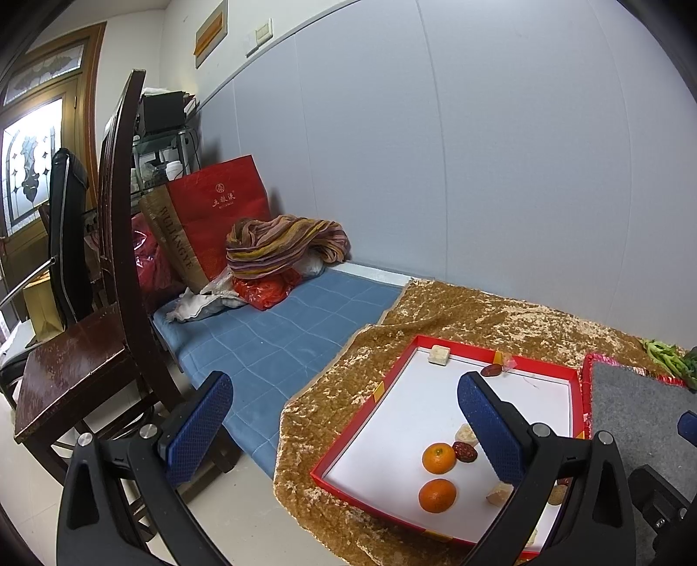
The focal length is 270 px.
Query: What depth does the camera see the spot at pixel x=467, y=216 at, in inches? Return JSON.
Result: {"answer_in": 19.1}
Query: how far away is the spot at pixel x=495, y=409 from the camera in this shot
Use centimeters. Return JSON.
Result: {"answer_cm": 8.0}
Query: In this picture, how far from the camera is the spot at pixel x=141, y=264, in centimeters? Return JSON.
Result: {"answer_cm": 57.8}
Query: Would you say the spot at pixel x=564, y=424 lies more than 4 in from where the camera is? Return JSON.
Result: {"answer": true}
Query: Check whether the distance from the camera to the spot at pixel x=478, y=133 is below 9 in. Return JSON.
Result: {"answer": false}
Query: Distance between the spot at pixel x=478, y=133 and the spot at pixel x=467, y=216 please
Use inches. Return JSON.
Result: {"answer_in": 6.7}
